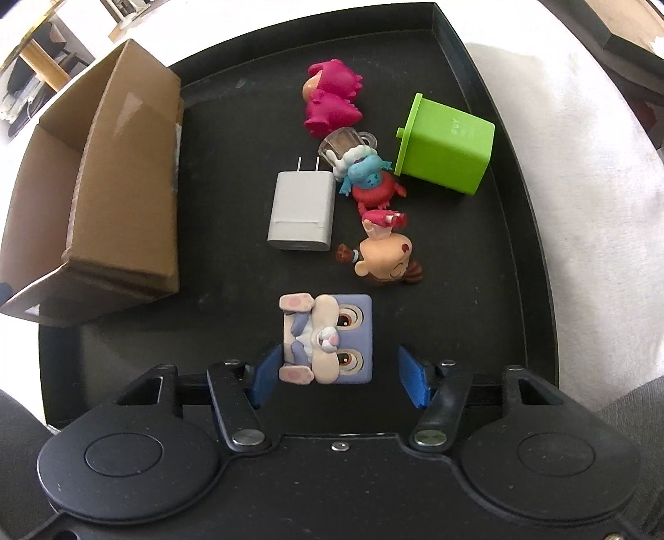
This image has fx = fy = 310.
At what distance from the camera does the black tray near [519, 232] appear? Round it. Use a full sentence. The black tray near [519, 232] is at a depth of 6 in.
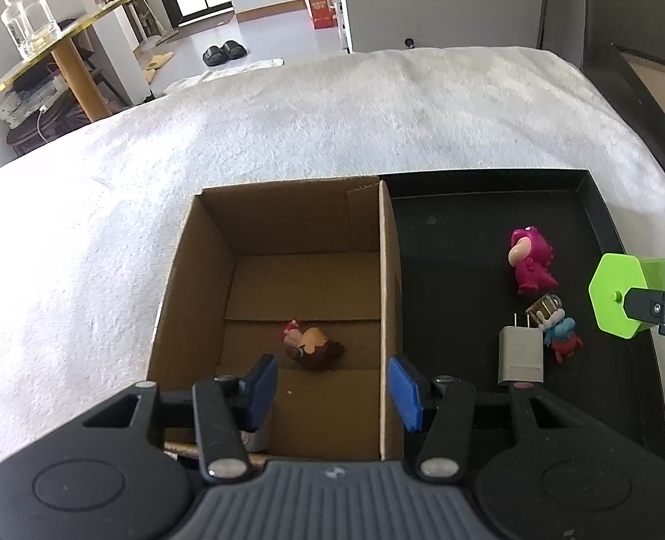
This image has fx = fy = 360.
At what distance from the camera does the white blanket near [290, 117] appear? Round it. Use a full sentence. The white blanket near [290, 117] is at a depth of 20 in.
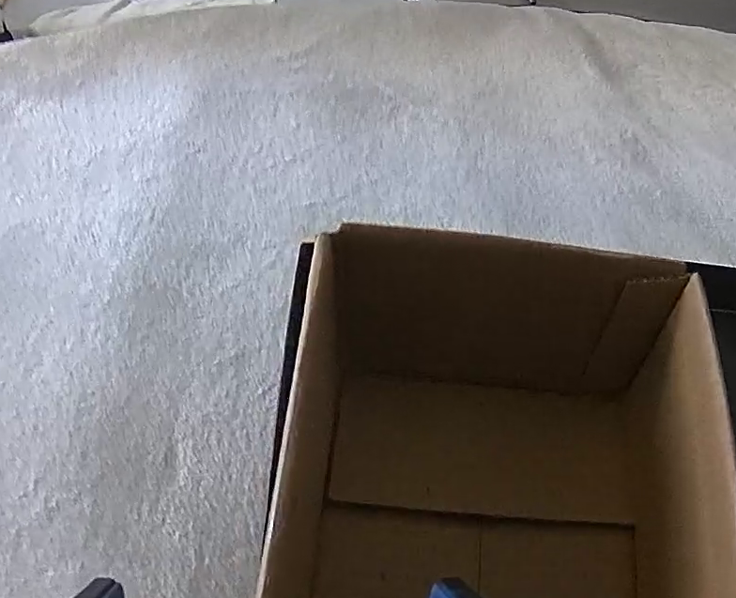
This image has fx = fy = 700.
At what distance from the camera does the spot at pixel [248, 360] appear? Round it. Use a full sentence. The spot at pixel [248, 360] is at a depth of 14 in.
